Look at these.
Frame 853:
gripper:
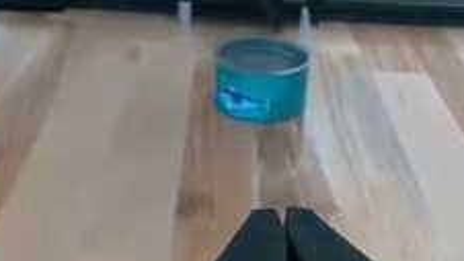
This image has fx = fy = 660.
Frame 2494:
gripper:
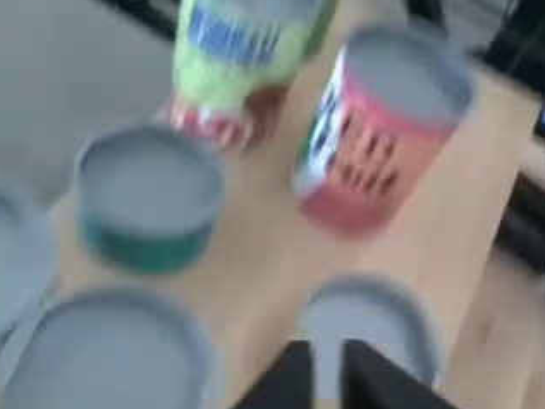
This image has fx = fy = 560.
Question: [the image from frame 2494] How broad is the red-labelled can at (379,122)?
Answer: 57 millimeters.

